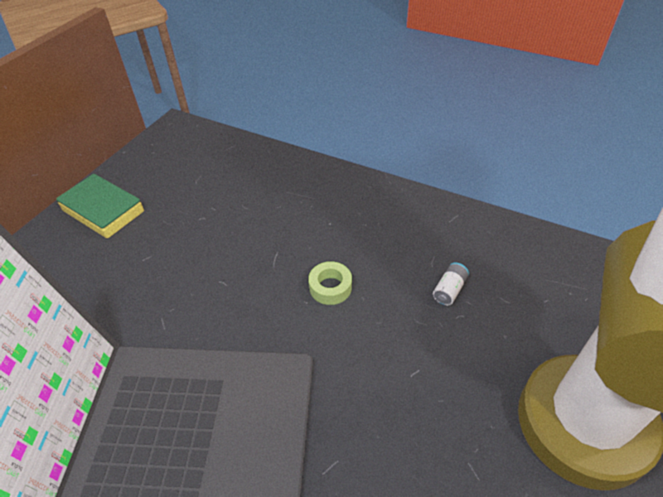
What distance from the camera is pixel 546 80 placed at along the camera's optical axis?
2101mm

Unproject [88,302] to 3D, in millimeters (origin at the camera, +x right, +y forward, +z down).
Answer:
(-308, 645, 69)

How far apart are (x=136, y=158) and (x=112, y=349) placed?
0.381 meters

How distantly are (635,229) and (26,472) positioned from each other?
0.547 metres

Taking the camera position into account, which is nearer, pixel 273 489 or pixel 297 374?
pixel 273 489

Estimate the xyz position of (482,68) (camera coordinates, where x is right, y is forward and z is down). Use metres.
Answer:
(0.647, 2.179, -0.771)

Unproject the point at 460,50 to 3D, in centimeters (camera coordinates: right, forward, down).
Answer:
(57.9, 229.0, -89.2)

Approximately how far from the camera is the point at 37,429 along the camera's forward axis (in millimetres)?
460

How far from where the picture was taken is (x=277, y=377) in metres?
0.557

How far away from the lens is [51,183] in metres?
0.881

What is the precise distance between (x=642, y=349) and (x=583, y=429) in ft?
0.539

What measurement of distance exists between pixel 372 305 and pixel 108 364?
311mm

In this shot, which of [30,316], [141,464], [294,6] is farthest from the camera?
[294,6]

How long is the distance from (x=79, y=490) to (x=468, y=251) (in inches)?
20.57

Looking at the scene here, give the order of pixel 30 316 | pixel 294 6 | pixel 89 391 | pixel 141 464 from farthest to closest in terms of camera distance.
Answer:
pixel 294 6, pixel 89 391, pixel 141 464, pixel 30 316

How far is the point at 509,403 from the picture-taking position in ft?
1.780

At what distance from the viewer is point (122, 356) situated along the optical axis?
1.898 ft

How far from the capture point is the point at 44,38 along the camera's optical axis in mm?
793

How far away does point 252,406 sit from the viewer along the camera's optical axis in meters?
0.535

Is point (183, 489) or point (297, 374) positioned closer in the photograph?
point (183, 489)

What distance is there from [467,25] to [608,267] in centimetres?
219.5

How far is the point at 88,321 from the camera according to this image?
54.0 cm
